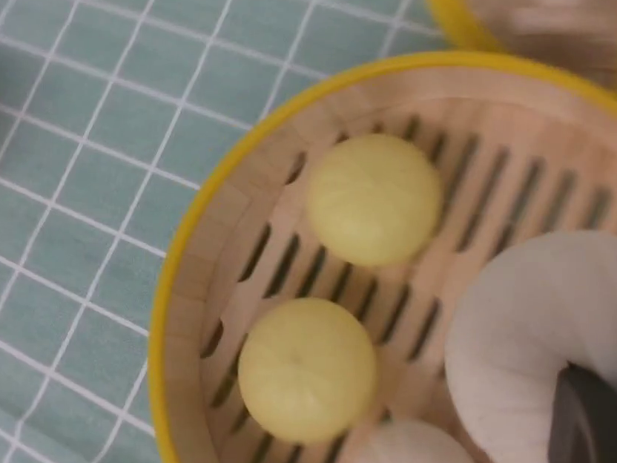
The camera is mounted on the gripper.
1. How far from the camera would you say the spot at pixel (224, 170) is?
The spot at pixel (224, 170) sits about 0.287 metres away.
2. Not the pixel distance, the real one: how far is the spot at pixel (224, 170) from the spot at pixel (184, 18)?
It comes to 0.183 metres.
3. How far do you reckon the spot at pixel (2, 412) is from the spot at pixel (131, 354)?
0.086 metres
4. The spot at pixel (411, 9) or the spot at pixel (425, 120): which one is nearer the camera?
The nearer one is the spot at pixel (425, 120).
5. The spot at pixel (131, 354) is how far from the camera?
0.372 metres from the camera.
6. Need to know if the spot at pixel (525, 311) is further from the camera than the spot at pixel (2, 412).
Nope
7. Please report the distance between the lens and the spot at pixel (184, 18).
Around 0.430 metres.
